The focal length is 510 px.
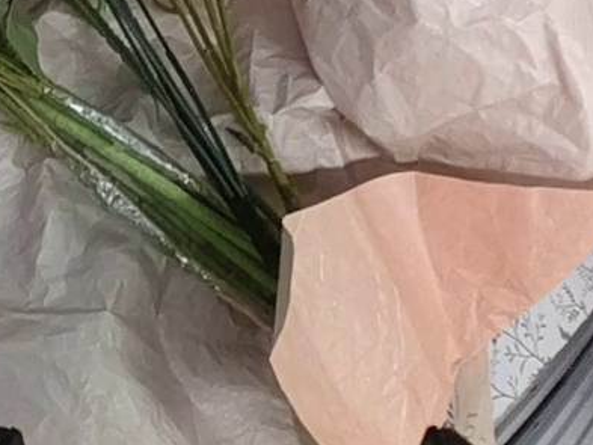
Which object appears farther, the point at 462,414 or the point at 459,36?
the point at 462,414

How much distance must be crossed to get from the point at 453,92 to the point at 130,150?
0.447 feet

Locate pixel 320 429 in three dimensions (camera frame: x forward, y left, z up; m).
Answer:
(0.183, -0.011, -0.077)

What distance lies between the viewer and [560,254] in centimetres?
24.8

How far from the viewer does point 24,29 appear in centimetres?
15.3

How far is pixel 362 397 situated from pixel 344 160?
108mm

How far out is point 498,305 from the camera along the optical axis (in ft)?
0.884

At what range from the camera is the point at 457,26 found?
19.3cm

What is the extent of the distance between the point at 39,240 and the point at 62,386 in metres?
0.056

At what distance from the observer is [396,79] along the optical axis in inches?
8.32

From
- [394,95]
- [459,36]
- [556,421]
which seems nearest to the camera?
[459,36]

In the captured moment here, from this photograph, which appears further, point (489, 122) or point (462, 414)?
point (462, 414)

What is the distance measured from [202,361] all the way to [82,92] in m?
0.125

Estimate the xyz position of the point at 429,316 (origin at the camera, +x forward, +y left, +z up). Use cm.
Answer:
(25.6, -6.8, -4.8)

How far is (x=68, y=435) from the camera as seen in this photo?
16.7 centimetres

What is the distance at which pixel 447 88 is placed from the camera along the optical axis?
0.209m

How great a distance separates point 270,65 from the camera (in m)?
0.237

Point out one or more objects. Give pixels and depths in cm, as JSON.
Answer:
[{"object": "flower stems", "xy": [180, 192], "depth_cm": 20.1}]
